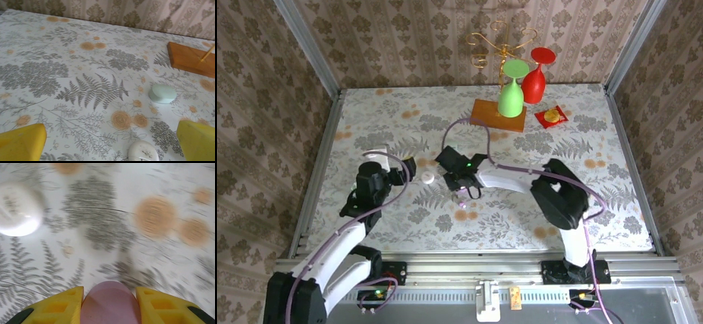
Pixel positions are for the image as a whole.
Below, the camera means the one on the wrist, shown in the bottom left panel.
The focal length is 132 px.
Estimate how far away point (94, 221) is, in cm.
13.1
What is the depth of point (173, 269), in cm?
12.9
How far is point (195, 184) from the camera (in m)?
0.132
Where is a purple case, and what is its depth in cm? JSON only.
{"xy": [109, 304], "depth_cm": 7.8}
